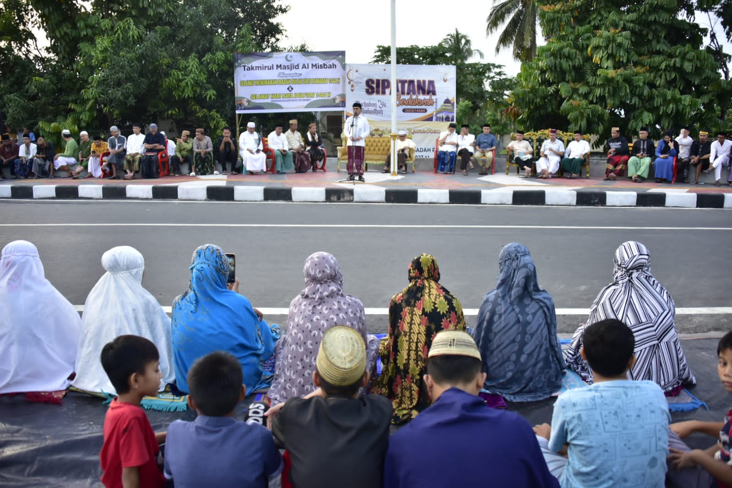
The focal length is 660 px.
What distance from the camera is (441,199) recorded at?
40.4 ft

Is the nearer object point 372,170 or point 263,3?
point 372,170

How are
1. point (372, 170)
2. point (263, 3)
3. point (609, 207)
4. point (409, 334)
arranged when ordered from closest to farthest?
point (409, 334) → point (609, 207) → point (372, 170) → point (263, 3)

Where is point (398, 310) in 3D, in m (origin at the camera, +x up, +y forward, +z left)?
(-0.38, 3.82, -0.19)

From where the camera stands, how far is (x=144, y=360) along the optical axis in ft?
9.37

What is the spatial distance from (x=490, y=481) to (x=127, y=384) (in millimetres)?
1581

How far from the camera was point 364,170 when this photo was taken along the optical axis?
1560 centimetres

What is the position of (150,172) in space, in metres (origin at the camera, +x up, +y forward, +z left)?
(1.61, 14.94, 4.87)

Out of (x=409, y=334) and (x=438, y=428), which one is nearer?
(x=438, y=428)

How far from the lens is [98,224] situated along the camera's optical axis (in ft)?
30.7

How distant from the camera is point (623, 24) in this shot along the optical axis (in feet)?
55.2

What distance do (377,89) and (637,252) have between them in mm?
14499

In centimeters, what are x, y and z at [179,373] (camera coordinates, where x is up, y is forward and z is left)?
(-78, 398, 112)

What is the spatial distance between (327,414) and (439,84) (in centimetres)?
1653

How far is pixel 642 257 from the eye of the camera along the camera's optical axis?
396 cm

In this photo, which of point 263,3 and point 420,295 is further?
point 263,3

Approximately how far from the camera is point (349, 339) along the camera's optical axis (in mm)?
2539

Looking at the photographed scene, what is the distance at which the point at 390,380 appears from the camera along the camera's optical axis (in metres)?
3.92

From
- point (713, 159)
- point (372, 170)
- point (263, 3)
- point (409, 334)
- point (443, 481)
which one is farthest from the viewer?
point (263, 3)

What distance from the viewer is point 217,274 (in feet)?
13.0

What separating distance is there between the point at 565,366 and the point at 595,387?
5.50 feet

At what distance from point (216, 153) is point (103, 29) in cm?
516

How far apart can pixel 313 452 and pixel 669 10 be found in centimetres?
1764
